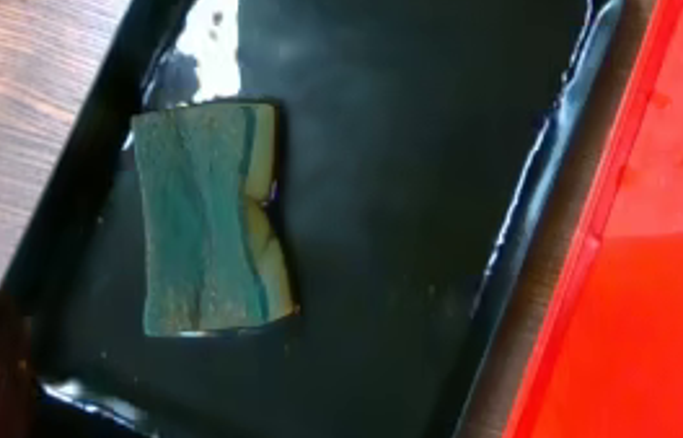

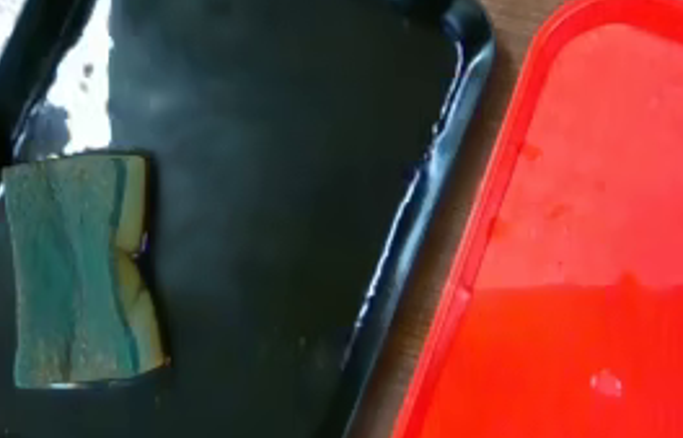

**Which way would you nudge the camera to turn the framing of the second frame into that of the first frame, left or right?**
left

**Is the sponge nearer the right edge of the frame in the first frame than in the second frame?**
yes

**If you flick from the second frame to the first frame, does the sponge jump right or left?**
right

